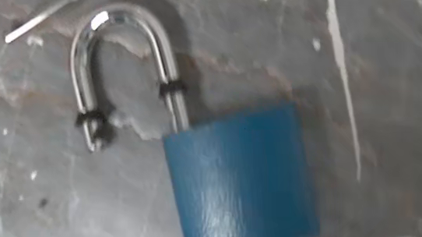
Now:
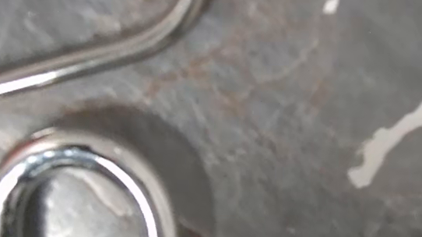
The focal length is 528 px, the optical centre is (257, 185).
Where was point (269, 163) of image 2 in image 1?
[213, 0]
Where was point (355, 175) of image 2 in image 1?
out of view
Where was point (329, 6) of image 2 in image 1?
out of view
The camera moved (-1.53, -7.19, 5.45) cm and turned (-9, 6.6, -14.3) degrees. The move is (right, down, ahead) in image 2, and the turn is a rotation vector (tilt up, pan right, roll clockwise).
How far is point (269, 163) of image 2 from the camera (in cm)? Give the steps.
Same point in image 1: (213, 0)
Lens distortion: small, but non-square pixels can throw off triangulation
Depth by eye ≈ 8.4 cm
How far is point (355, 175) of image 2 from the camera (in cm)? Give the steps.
Same point in image 1: out of view, so can't triangulate
Depth by eye ≈ 8.4 cm
